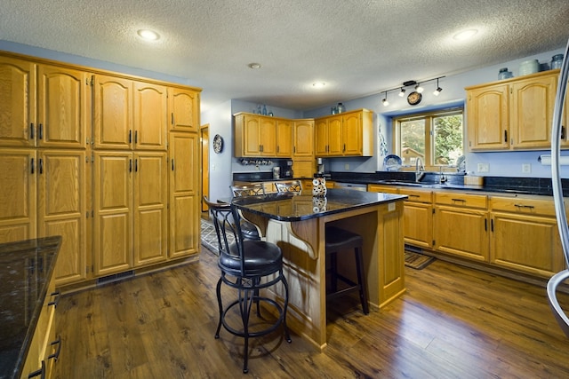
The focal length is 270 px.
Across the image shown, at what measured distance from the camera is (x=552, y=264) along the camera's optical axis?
255 centimetres

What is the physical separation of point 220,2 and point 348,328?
8.63 feet

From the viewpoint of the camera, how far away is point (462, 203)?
3.12 meters

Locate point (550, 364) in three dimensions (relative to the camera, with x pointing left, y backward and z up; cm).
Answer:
(-159, -162, -105)

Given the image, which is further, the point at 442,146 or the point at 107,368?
the point at 442,146

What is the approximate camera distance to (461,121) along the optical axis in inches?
156

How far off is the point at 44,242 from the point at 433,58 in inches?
151

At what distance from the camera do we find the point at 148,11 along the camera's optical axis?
2.16 m

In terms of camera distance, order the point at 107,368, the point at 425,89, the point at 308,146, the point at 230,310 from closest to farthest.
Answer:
the point at 107,368
the point at 230,310
the point at 425,89
the point at 308,146

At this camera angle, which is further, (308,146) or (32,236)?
(308,146)

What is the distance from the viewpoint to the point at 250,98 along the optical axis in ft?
16.2

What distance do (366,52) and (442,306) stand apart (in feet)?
8.58

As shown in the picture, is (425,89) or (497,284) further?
(425,89)

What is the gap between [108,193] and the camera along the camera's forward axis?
273 cm

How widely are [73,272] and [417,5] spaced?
149 inches

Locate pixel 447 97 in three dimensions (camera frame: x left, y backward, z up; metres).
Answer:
(-2.28, -3.80, 1.29)

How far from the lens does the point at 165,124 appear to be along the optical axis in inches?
120

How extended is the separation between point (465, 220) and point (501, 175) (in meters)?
0.84

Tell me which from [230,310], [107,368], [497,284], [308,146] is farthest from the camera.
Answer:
[308,146]

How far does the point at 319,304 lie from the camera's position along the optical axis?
178cm

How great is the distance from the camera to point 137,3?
207 centimetres

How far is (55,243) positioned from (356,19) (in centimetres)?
262

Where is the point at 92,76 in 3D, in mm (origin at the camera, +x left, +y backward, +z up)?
(1842, -2613, 1086)
